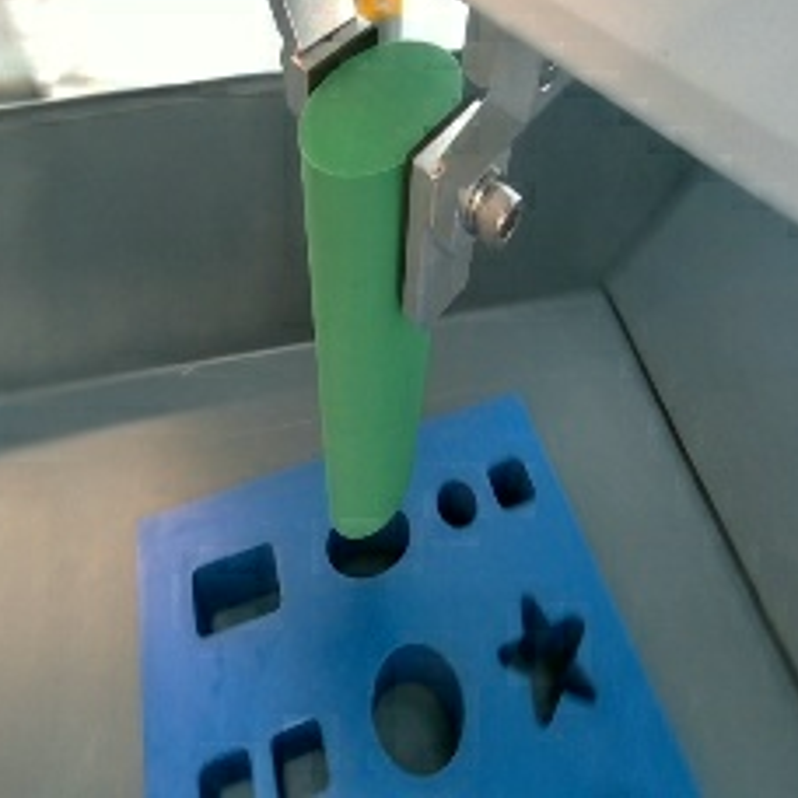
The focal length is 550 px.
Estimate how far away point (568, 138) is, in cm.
38.2
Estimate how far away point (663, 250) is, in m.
0.41
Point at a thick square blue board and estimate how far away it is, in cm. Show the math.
Location: (460, 593)
Edges: (141, 598), (607, 598)
Apparent size = 607 − 141 = 466 px
Real size ≈ 23.6 cm
Distance = focal length × real size / apparent size = 550 × 23.6 / 466 = 27.9 cm
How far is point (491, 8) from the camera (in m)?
0.08
